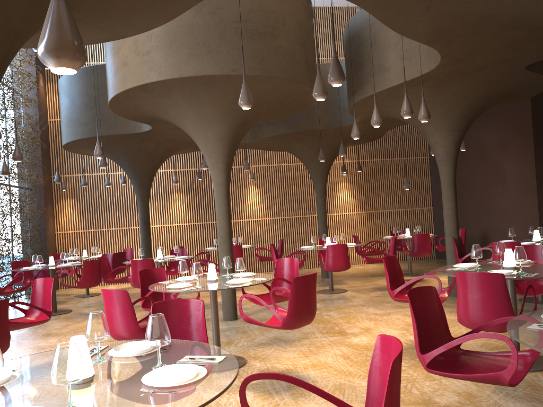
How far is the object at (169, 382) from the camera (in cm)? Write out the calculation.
Edge pixels: (141, 380), (207, 370)
Physical size ~ 34.5 cm
Size in the image = sqrt((207 - 141)**2 + (380 - 370)**2) = 67 px
Focal length ~ 470 px
Distance from the camera = focal length * physical size / size in the image = 470 * 34.5 / 67 = 242.0 cm
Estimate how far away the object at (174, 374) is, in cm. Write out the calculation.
Edge pixels: (142, 381), (200, 367)
Physical size ~ 30.5 cm
Size in the image = sqrt((200 - 142)**2 + (381 - 367)**2) = 60 px
Distance from the camera = focal length * physical size / size in the image = 470 * 30.5 / 60 = 238.9 cm
